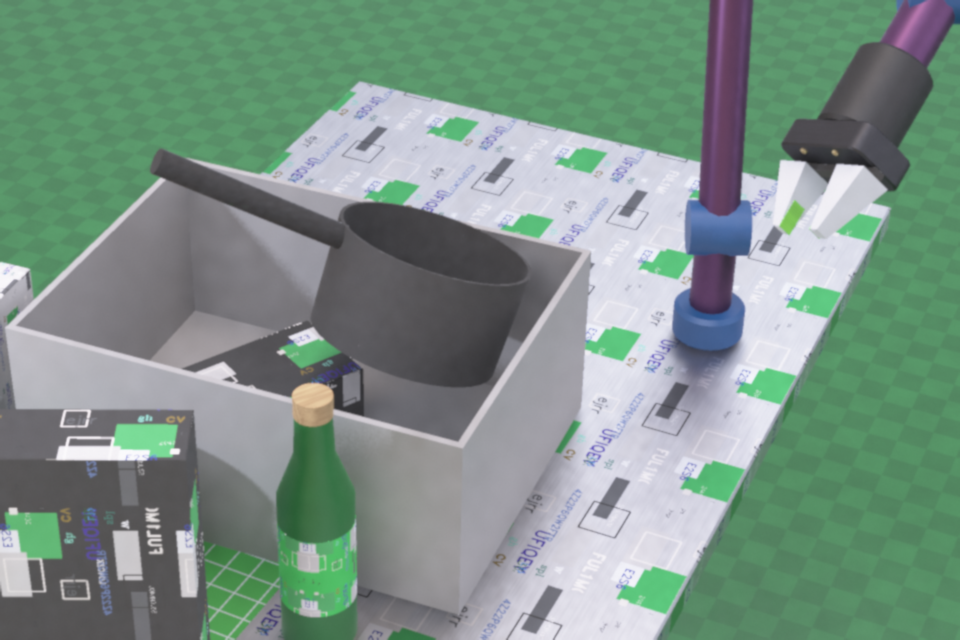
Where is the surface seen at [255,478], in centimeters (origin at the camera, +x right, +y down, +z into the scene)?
(-18.0, 12.7, 163.2)

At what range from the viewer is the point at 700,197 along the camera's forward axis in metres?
1.879

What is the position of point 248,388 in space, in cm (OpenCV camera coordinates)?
(-18.1, 5.4, 158.8)

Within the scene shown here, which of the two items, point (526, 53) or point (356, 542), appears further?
point (526, 53)

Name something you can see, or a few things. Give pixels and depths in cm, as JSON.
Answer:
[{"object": "bottle", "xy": [316, 527], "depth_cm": 151.5}]

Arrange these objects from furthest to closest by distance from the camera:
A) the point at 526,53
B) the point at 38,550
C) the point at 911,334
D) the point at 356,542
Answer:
the point at 526,53, the point at 911,334, the point at 356,542, the point at 38,550

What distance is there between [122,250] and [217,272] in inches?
5.92

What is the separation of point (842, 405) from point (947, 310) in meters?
0.331

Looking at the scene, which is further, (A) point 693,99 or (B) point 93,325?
(A) point 693,99

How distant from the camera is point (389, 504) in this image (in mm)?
1592

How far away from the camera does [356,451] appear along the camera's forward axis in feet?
5.167

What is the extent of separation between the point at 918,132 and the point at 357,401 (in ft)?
7.156

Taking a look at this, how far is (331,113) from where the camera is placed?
2.302 m

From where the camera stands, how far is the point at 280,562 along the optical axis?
5.112 feet

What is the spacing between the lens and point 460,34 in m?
4.023

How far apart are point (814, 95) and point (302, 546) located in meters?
2.516

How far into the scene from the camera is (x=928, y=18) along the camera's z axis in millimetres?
1484

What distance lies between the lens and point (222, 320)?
195.5 cm
